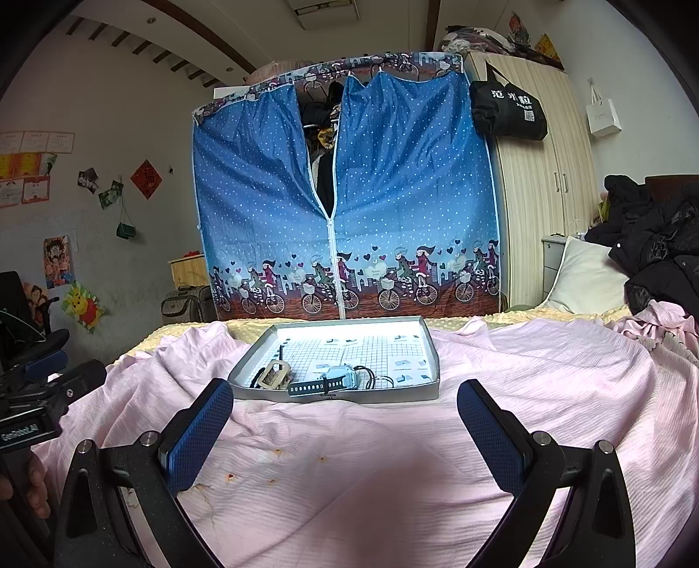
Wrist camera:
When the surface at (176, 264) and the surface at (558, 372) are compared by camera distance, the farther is the surface at (176, 264).
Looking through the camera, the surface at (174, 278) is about 1.63 m away.
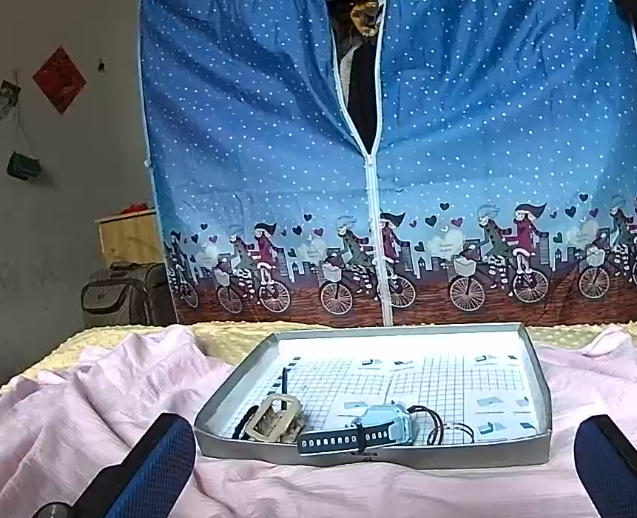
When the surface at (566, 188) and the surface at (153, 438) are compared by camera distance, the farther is the surface at (566, 188).
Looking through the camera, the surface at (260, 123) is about 1.30 m away.
